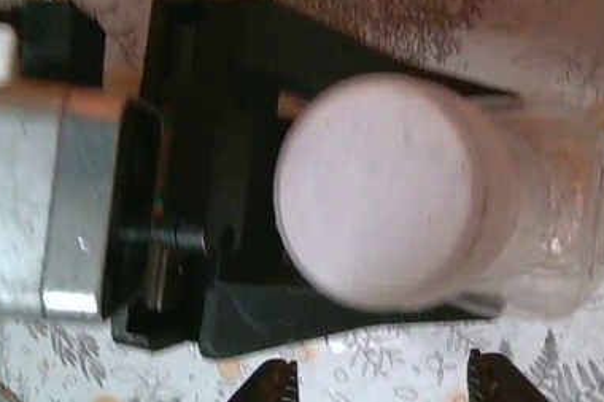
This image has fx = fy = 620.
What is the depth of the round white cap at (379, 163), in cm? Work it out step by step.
Real size ≈ 3.8 cm
Endpoints: (379, 75), (379, 309)
Size in the image = 309 - 75 = 234 px
Depth = focal length * real size / size in the image = 620 * 3.8 / 234 = 10.1 cm
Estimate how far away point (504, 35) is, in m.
0.260
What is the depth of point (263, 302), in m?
0.160
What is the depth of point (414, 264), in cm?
9.8
